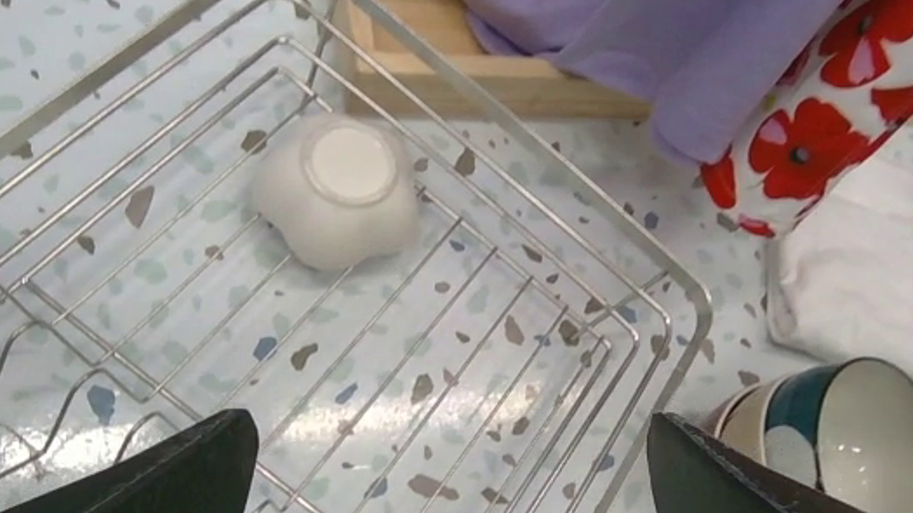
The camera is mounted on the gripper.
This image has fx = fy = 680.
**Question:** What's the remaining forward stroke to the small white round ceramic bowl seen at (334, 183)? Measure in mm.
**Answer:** 218 mm

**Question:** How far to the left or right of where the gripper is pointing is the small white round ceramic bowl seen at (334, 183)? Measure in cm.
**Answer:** 7.3 cm to the left

